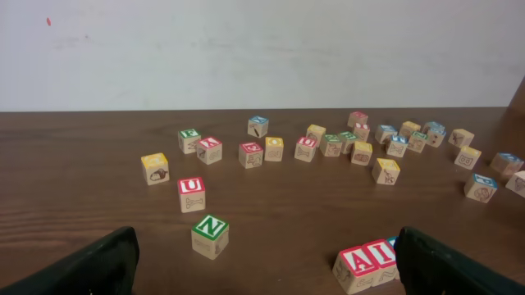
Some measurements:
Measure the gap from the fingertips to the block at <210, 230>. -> ~19.3 cm
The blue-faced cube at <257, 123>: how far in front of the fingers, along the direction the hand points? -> ~40.4 cm
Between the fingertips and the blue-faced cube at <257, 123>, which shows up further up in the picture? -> the blue-faced cube at <257, 123>
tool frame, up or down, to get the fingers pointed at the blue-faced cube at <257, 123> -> down
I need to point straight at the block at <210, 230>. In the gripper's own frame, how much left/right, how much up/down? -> left by 5.5 cm, down by 12.5 cm
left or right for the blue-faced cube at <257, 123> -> left
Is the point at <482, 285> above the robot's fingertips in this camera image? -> no
